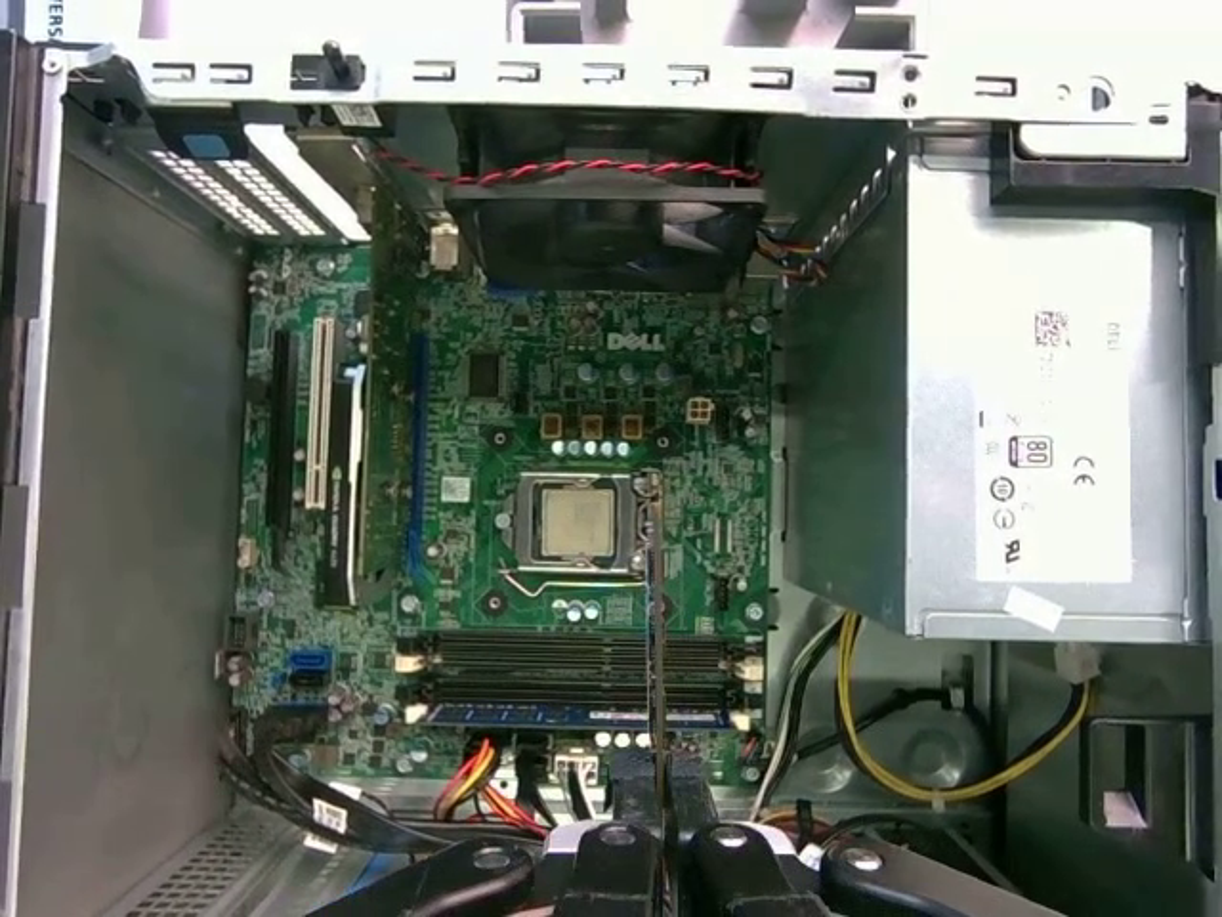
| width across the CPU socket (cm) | 5.4 |
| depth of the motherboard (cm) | 34.9 |
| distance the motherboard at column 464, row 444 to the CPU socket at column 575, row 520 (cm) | 6.2 |
